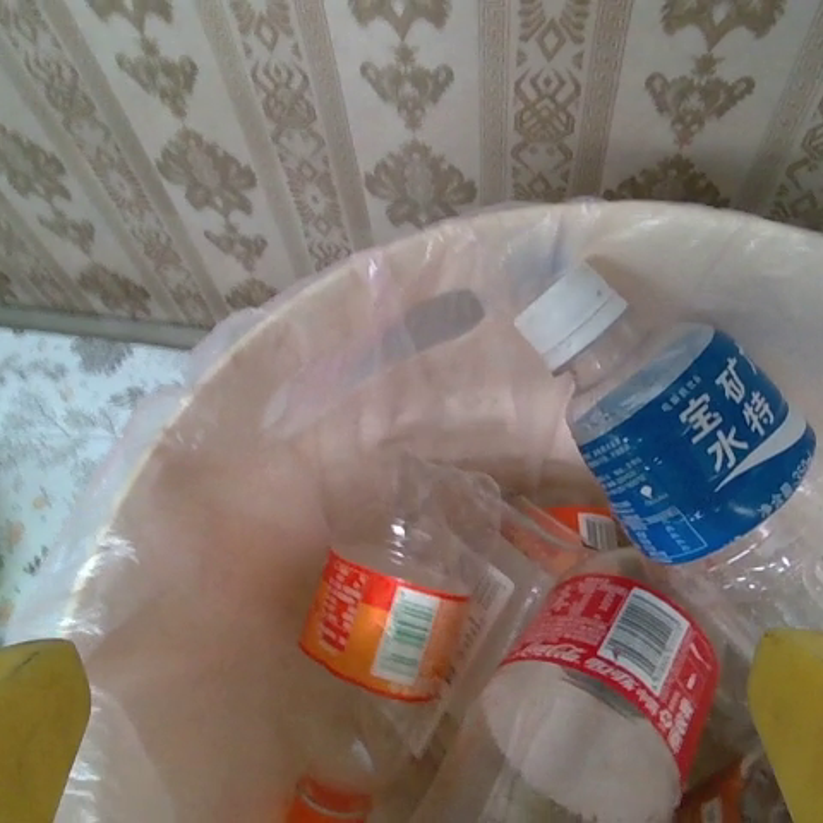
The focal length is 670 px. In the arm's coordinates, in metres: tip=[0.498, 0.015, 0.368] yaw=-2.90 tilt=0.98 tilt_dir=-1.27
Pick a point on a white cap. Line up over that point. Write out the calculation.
White cap: at (578, 307)
Spot straight below the gripper: (470, 776)
Error right in the picture ≈ 0.045 m
Error up in the picture ≈ 0.111 m
Picture right, in the arm's axes = (cos(yaw), sin(yaw)) = (cos(-2.90), sin(-2.90)) = (-0.971, -0.239)
Picture up, in the arm's axes = (-sin(yaw), cos(yaw)) = (0.239, -0.971)
Move = error right × picture right + error up × picture up = 0.045 × (-0.971, -0.239) + 0.111 × (0.239, -0.971) = (-0.017, -0.119) m
New position = tip + move = (0.498, 0.015) + (-0.017, -0.119) = (0.481, -0.104) m
Distance to move = √((-0.017)² + (-0.119)²) = 0.120 m
Lined up before moving (within 0.02 m)? 0.120 ≥ 0.02, so no
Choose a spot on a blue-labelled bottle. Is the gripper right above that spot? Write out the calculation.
Blue-labelled bottle: at (719, 480)
Spot straight below the gripper: (470, 776)
Error right in the picture ≈ 0.077 m
Error up in the picture ≈ 0.058 m
Picture right, in the arm's axes = (cos(yaw), sin(yaw)) = (cos(-2.90), sin(-2.90)) = (-0.971, -0.239)
Picture up, in the arm's axes = (-sin(yaw), cos(yaw)) = (0.239, -0.971)
Move = error right × picture right + error up × picture up = 0.077 × (-0.971, -0.239) + 0.058 × (0.239, -0.971) = (-0.061, -0.075) m
New position = tip + move = (0.498, 0.015) + (-0.061, -0.075) = (0.437, -0.060) m
Distance to move = √((-0.061)² + (-0.075)²) = 0.097 m
Lined up (within 0.02 m)? 0.097 ≥ 0.02, so no
